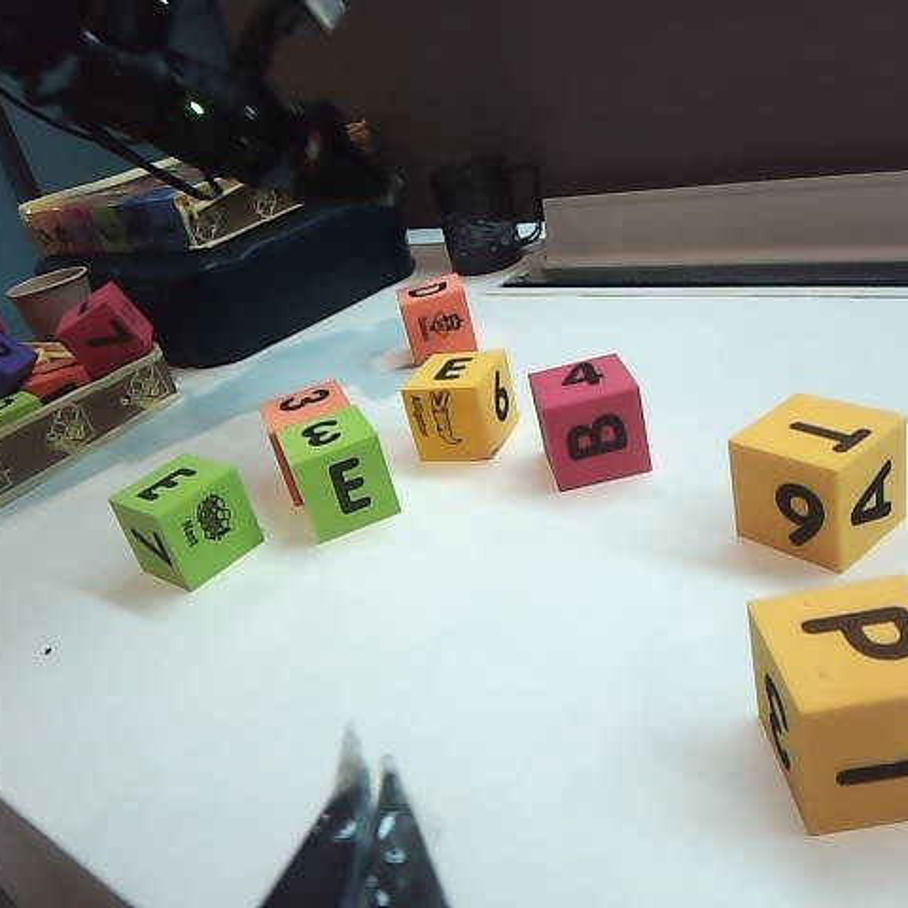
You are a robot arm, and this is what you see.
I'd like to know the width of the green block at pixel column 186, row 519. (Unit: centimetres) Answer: I'd estimate 6.8 cm.
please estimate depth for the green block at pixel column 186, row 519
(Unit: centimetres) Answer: 44.8 cm.
